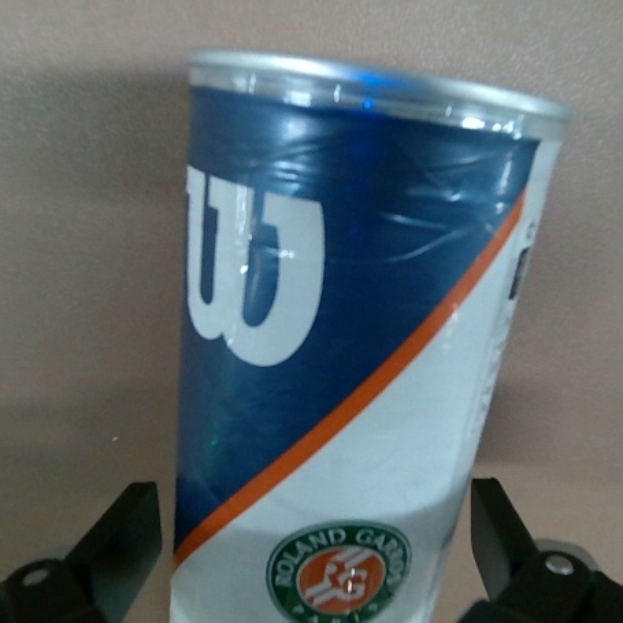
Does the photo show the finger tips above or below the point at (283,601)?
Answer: Above
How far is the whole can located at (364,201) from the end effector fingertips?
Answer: Around 4.4 in
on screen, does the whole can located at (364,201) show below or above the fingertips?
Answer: Above
